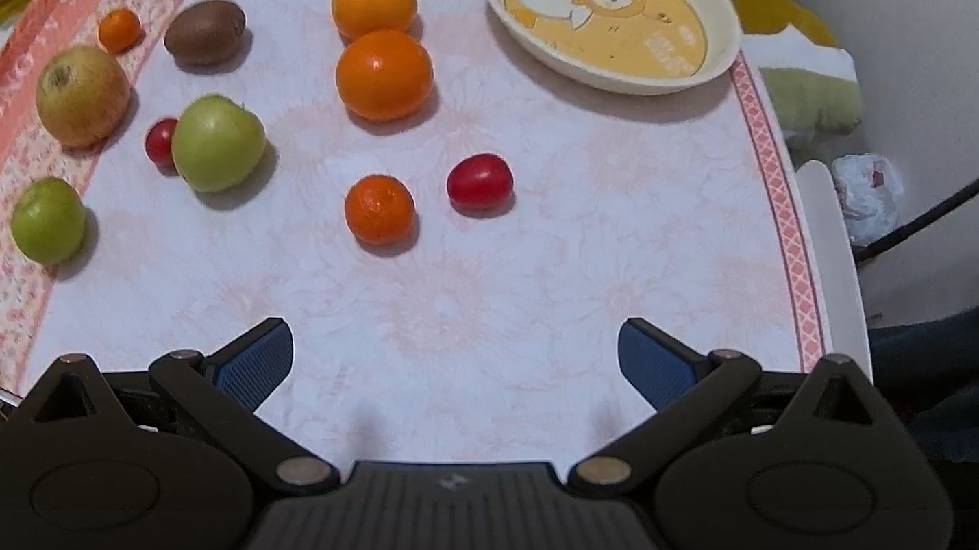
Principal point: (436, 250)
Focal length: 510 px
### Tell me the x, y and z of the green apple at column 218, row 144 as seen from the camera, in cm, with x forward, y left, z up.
(25.1, 12.4, 3.1)

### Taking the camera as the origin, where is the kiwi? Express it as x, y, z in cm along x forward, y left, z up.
(31.0, 16.9, 11.7)

